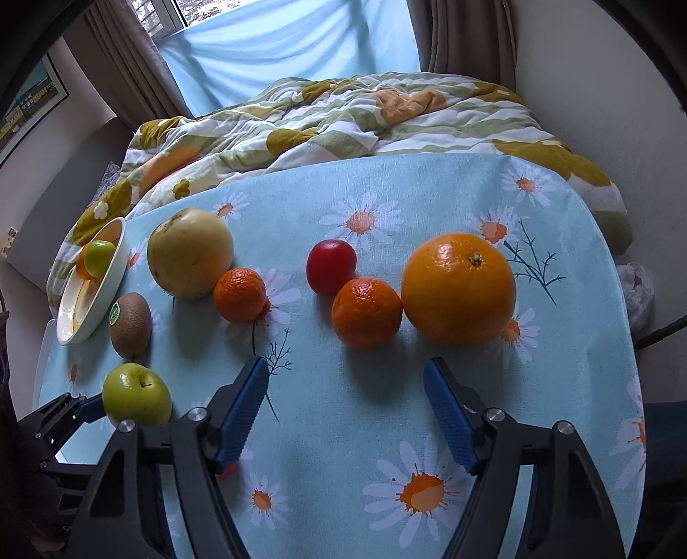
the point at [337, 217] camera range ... 20 cm
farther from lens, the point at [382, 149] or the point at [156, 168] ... the point at [156, 168]
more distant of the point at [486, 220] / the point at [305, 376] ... the point at [486, 220]
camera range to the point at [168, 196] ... 63 cm
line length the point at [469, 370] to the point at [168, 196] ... 85 cm
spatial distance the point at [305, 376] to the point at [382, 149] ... 57 cm
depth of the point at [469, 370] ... 13 cm
